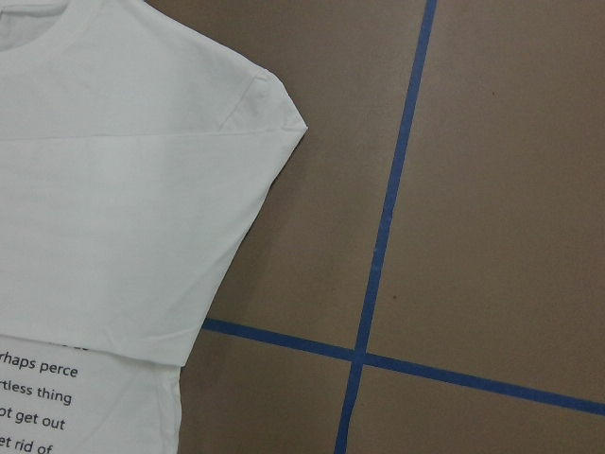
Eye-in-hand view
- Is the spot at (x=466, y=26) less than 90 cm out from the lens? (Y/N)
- Y.
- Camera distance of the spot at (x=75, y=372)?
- About 36.4 cm.
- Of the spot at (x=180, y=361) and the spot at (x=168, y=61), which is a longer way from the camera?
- The spot at (x=168, y=61).
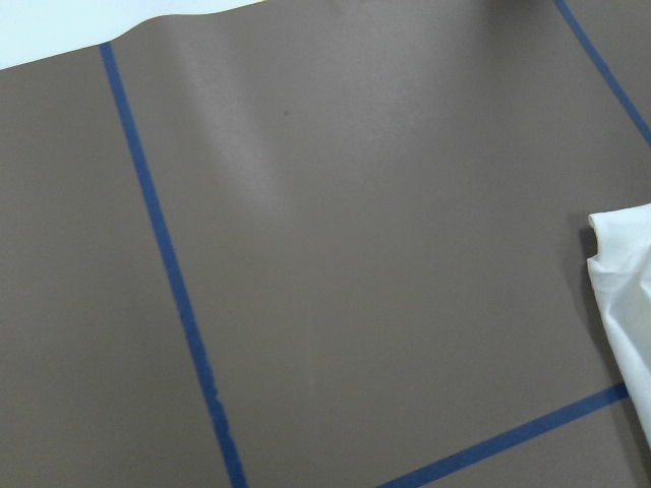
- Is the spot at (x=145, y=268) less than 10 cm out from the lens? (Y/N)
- N.
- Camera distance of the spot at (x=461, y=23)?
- About 42.0 cm.
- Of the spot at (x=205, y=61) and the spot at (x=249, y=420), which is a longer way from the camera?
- The spot at (x=205, y=61).
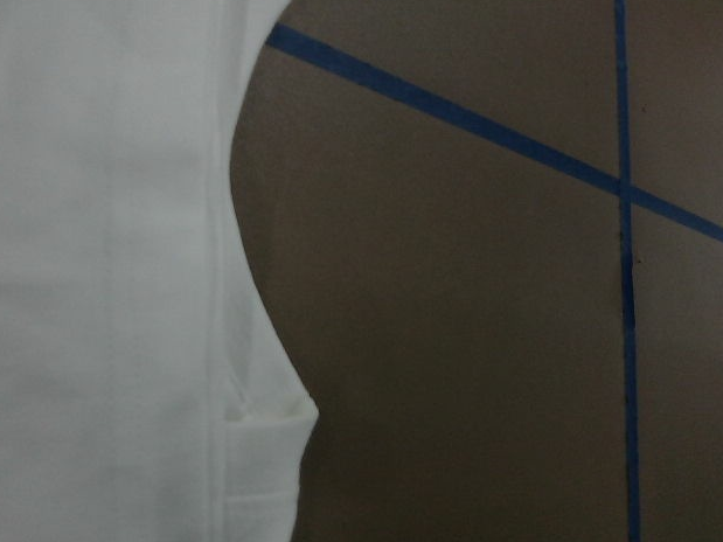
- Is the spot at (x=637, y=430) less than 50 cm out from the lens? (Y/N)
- Y.
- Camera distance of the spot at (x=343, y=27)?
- About 19.9 cm.
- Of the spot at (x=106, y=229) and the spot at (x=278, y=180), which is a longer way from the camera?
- The spot at (x=278, y=180).
